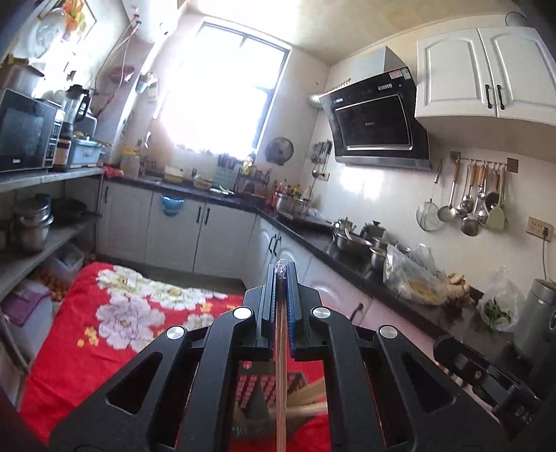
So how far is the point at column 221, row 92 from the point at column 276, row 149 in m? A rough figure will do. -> 0.9 m.
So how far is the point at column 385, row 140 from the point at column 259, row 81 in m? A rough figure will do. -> 1.6 m.
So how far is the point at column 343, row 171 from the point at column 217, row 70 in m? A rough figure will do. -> 1.7 m.
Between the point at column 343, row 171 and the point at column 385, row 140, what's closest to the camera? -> The point at column 385, row 140.
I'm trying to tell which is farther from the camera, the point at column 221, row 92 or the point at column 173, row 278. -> The point at column 221, row 92.
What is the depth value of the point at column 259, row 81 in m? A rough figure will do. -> 2.0 m.
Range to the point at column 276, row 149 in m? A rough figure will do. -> 2.1 m.
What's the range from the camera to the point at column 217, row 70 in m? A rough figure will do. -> 1.8 m.
